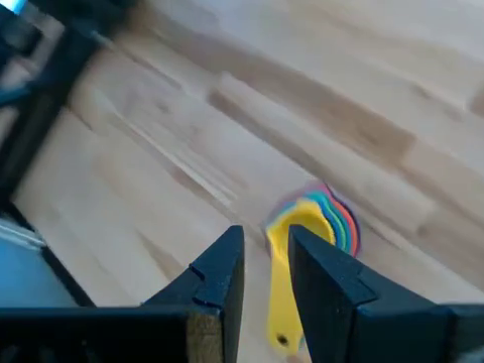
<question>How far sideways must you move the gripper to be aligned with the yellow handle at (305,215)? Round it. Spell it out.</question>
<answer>Right five centimetres.</answer>
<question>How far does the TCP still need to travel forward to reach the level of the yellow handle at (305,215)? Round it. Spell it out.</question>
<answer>Sixteen centimetres.</answer>
